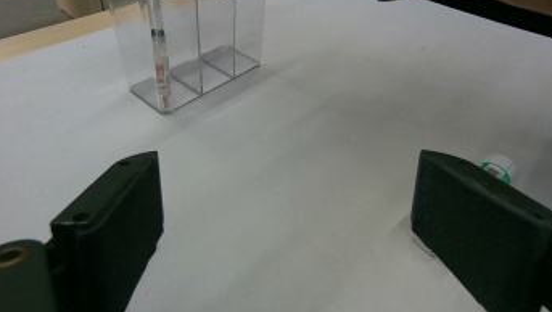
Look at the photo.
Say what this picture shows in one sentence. Two dark gripper fingers are held open over a white surface, with a clear divided container behind them and a small white and green object partly hidden at the right.
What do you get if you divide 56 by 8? Dividing 56 by 8 gives 7.
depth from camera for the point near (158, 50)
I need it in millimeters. 256 mm.
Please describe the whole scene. A gripper's two dark fingers reach in from the left and right over a mostly empty white surface. Toward the back stands a clear plastic holder with compartments, and a slim patterned item is in one of them. On the right, an object with a white and green end is partly hidden behind a finger.
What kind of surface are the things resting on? A plain white tabletop
